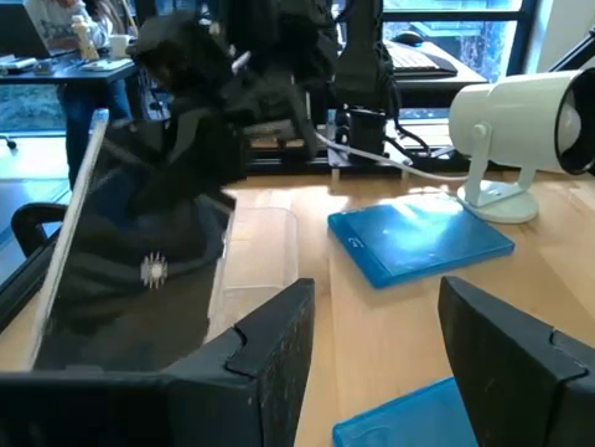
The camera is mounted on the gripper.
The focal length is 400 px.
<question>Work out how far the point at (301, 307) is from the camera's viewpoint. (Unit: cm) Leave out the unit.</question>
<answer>8.7</answer>
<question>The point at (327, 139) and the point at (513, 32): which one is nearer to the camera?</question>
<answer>point at (327, 139)</answer>
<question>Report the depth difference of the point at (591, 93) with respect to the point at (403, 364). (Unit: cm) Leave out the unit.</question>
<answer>10.1</answer>
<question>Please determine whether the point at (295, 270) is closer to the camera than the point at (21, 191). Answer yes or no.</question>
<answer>Yes</answer>
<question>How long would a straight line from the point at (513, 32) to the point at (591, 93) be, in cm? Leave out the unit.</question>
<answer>327.0</answer>
